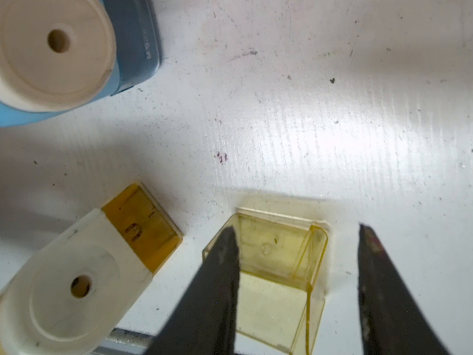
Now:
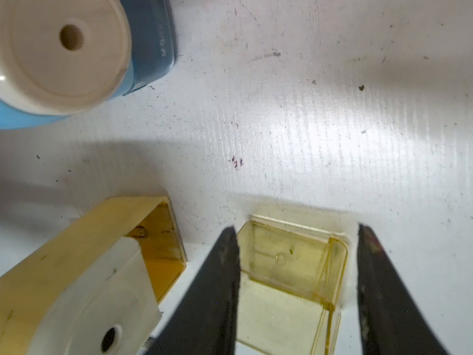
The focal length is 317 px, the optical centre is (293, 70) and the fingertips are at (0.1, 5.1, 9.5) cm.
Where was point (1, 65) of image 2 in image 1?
out of view
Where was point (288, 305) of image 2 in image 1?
[275, 294]
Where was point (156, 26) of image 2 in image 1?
[140, 31]
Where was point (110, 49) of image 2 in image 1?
[96, 51]
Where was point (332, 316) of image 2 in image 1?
[311, 297]
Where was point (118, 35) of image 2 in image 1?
[103, 38]
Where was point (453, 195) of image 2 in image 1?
[422, 178]
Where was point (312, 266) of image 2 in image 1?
[295, 253]
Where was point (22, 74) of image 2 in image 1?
[14, 75]
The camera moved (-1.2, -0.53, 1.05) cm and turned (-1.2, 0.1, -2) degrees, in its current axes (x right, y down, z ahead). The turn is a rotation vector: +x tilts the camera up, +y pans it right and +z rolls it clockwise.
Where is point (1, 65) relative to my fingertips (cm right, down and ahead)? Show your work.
In image 1: out of view, so can't triangulate
Depth ≈ 8.9 cm
Right of the camera = (x − centre x) × depth ÷ focal length = (1 − 293) × 8.9 ÷ 317 = -8.2 cm
Down from the camera = (y − centre y) × depth ÷ focal length = (65 − 70) × 8.9 ÷ 317 = -0.1 cm
From the fingertips = (right, down, depth) − fingertips = (-8.2, -0.1, 8.9) − (0.1, 5.1, 9.5) = (-8.3, -5.2, -0.6) cm
Between the fingers? no
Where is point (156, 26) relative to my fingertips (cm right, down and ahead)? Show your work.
In image 1: (140, 31)
Lens distortion: small
Corrected for the turn = (140, 31) rotated by (1.2, -0.1, 2) degrees = (140, 19)
Shift in x = 140 − 156 = -16 px
Pixels from centre = 140 − 293 = -153 px
Depth = (focal length × move right − pixels from centre × move ahead) ÷ shift = (317 × (-1.2) − (-153) × 1.05) ÷ (-16) = (-380.4 − (-160.65)) ÷ (-16) = -219.75 ÷ (-16) = 13.7 cm
Right of the camera = (x − centre x) × depth ÷ focal length = (156 − 293) × 13.7 ÷ 317 = -5.9 cm
Down from the camera = (y − centre y) × depth ÷ focal length = (26 − 70) × 13.7 ÷ 317 = -1.9 cm
From the fingertips = (right, down, depth) − fingertips = (-5.9, -1.9, 13.7) − (0.1, 5.1, 9.5) = (-6.0, -7.0, 4.2) cm
Between the fingers? no
